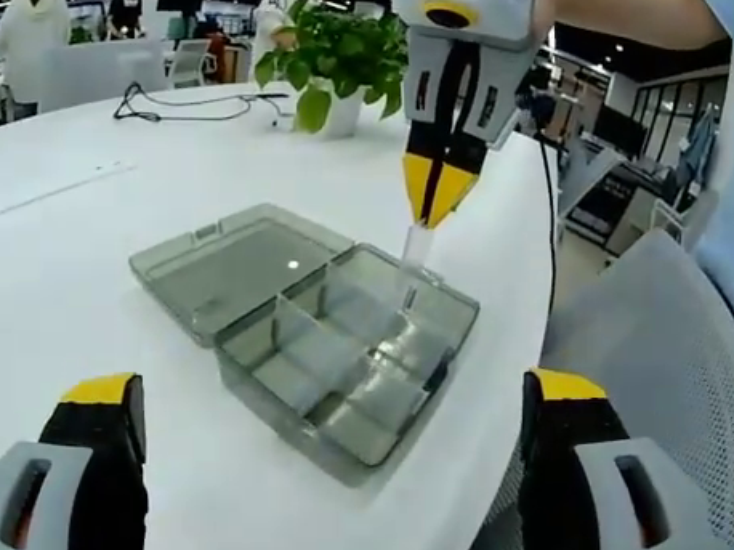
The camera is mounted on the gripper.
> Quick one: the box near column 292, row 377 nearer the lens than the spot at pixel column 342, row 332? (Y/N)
Y
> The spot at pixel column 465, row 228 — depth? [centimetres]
46.6 centimetres
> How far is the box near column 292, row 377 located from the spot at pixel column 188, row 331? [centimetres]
7.6 centimetres
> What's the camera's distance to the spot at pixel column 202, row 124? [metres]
0.604 metres
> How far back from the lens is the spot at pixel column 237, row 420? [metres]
0.184 metres
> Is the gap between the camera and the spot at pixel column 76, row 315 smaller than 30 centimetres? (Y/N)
Y
